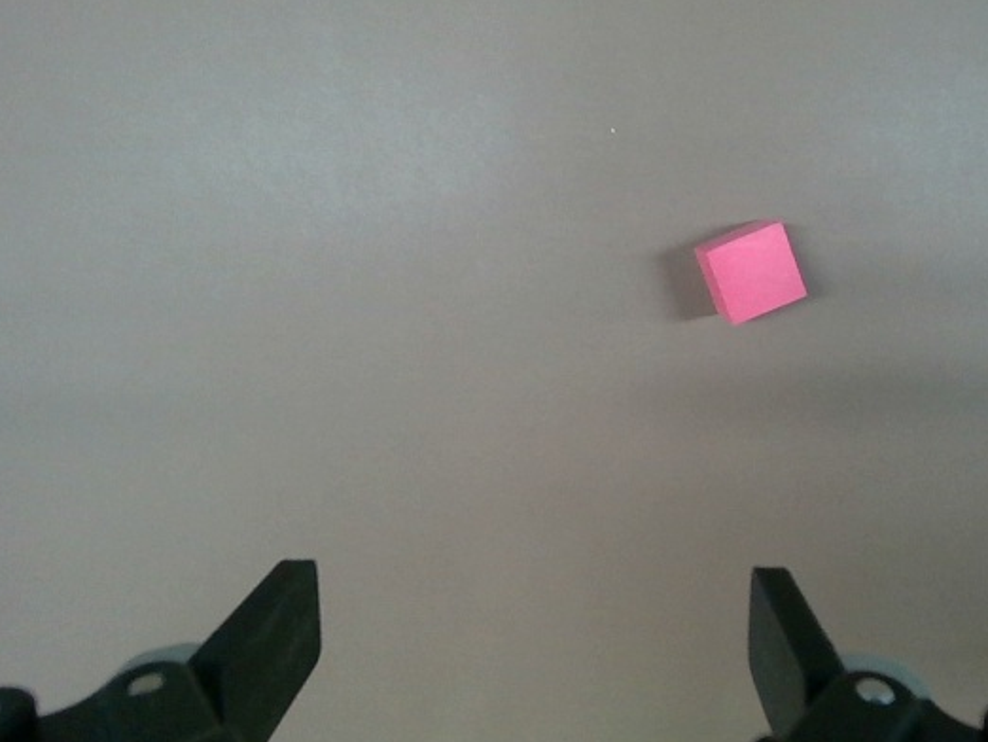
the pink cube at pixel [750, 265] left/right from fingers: 13.3 centimetres right
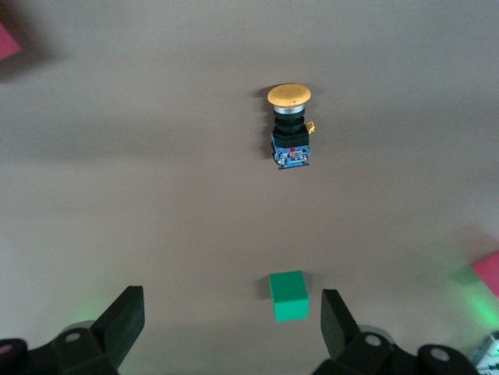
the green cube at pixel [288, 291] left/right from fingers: 6.3 centimetres right
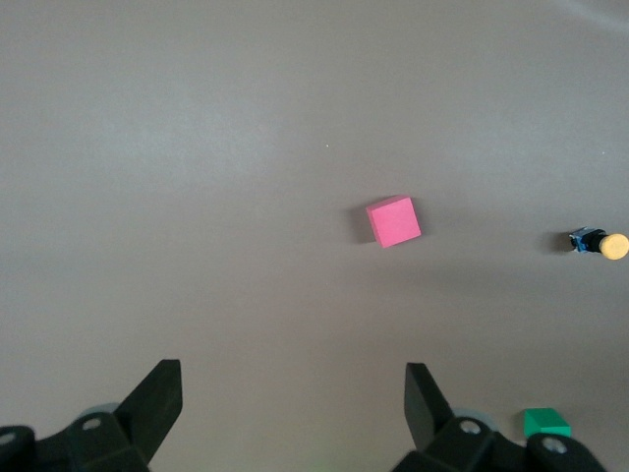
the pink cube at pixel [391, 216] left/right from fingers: 11.7 centimetres right
